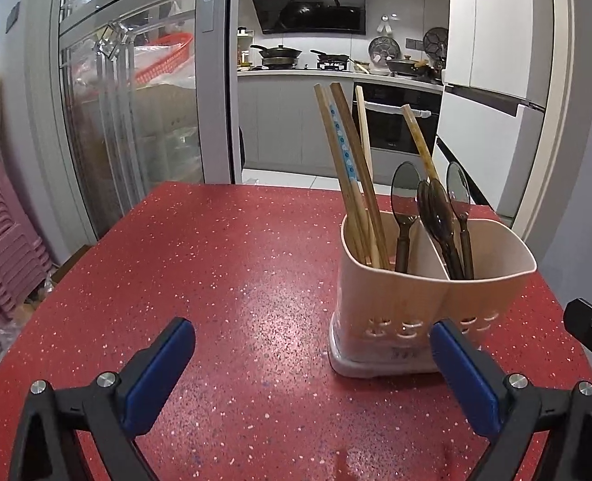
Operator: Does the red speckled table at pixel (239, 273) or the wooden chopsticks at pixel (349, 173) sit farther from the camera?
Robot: red speckled table
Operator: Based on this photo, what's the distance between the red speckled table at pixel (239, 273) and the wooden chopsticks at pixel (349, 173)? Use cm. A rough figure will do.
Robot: 19
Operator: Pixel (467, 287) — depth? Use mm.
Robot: 122
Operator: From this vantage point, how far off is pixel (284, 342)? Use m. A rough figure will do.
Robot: 0.23
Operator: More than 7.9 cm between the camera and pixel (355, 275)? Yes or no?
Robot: Yes
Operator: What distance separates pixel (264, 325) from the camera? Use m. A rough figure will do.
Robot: 0.25
